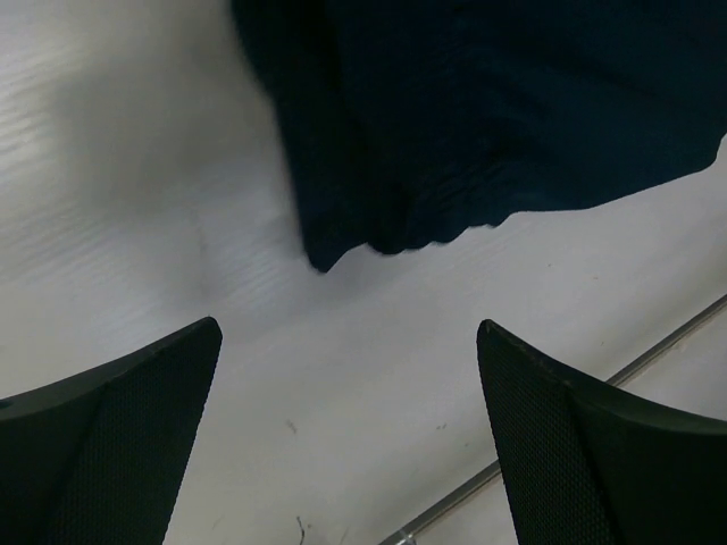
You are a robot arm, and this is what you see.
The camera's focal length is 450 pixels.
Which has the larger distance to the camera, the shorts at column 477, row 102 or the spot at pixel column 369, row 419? the spot at pixel column 369, row 419
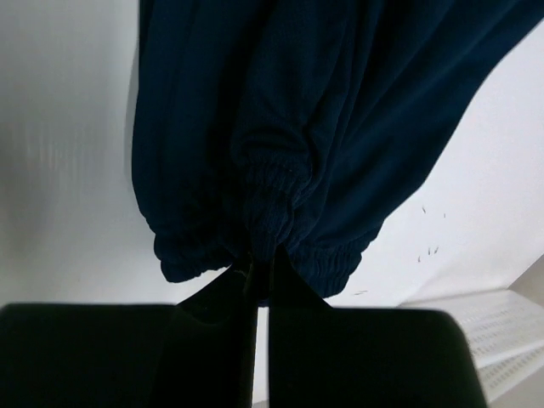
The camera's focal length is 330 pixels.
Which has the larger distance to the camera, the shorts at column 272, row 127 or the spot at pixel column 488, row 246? the spot at pixel column 488, row 246
